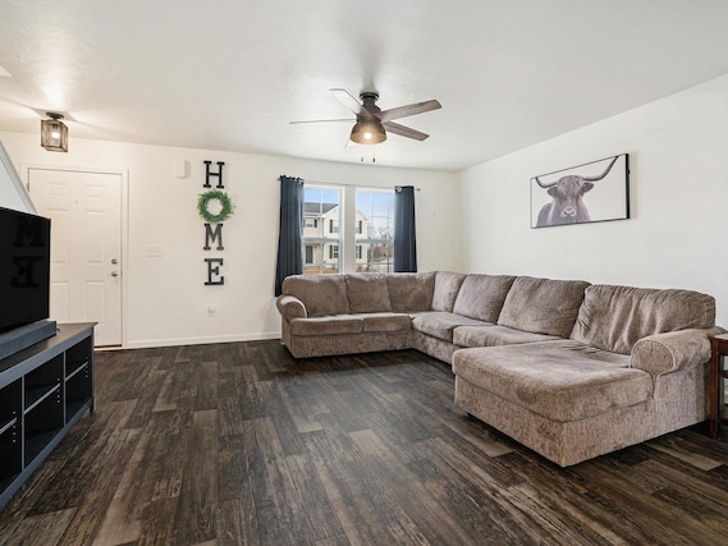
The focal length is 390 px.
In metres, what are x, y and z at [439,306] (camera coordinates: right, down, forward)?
(0.99, 0.44, 5.08)

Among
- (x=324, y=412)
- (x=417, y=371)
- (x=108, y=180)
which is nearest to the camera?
(x=324, y=412)

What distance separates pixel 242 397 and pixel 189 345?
6.96ft

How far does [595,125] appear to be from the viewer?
3903 mm

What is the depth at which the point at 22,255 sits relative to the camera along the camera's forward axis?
2.18 meters

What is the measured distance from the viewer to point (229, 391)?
3.21 m

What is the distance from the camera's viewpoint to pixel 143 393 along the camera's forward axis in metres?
3.17

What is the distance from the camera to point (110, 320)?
4.60m

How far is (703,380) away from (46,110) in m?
5.72

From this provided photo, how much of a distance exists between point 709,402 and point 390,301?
3.29 meters

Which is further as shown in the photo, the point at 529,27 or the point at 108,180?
the point at 108,180

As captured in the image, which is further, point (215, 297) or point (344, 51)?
point (215, 297)

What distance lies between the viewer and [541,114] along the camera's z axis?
3689mm

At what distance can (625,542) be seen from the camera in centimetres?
149

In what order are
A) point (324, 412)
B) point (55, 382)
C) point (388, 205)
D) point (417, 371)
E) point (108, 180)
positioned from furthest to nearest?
point (388, 205), point (108, 180), point (417, 371), point (324, 412), point (55, 382)

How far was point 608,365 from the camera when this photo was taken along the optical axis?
8.22 feet

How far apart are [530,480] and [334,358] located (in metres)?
2.61

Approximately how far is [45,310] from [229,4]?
216 centimetres

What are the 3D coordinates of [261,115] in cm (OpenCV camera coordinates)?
(-98, -151, 373)

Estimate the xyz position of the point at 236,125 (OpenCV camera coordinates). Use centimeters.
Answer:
(-133, -152, 402)

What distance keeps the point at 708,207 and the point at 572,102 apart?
4.47 ft

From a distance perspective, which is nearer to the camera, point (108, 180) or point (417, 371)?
point (417, 371)

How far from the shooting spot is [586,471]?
79.3 inches
